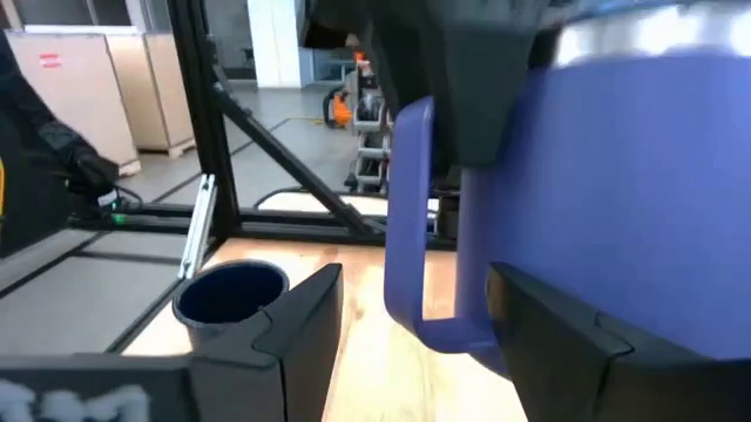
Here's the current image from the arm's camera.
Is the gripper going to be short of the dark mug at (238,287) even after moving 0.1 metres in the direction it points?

yep

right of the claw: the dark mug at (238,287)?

nope

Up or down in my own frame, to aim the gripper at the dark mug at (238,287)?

down

